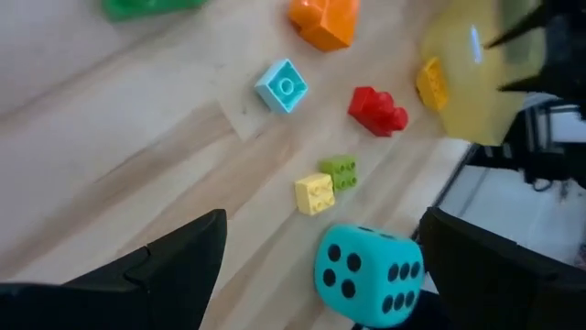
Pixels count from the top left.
<question>If the light blue block @ (281,86) and the red block @ (383,117) traded places, would the red block @ (383,117) end up to the right or left of the light blue block @ (281,86)?</question>
<answer>Left</answer>
<question>If the two objects switched spots, which would shift left in the camera's view, the teal die @ (369,274) or the light blue block @ (281,86)?</question>
<answer>The teal die</answer>
<question>Suppose the picture is drawn on a screen starting at its bottom row. Which shows up first, the green block @ (339,166) or the teal die @ (369,274)?</question>
<answer>The teal die</answer>
<question>With y growing downward, would a filter keeping objects whose y is greater than the y of the yellow block @ (314,187) keep the red block @ (383,117)?</question>
<answer>No</answer>
